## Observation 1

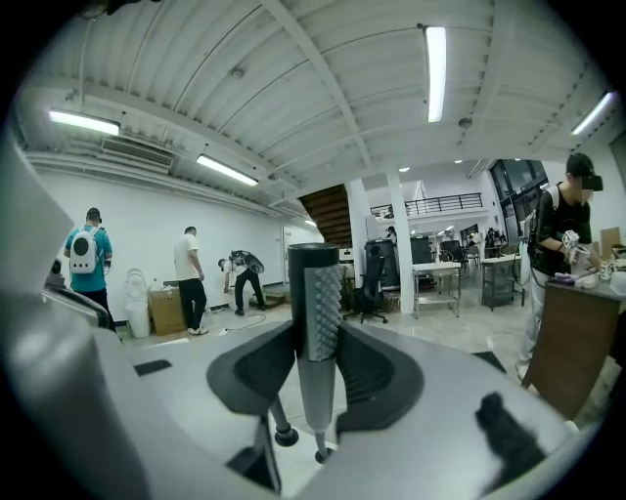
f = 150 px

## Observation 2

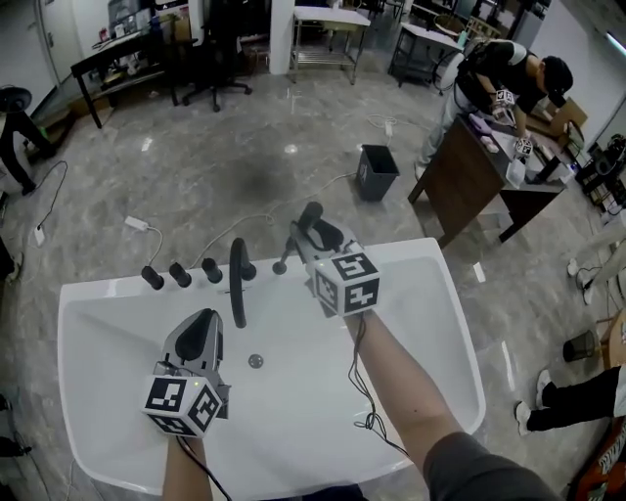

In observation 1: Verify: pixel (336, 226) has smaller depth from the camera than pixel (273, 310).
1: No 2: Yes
1
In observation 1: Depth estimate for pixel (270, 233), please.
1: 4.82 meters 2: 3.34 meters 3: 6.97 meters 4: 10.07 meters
1
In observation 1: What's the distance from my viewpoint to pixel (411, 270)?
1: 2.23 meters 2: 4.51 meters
1
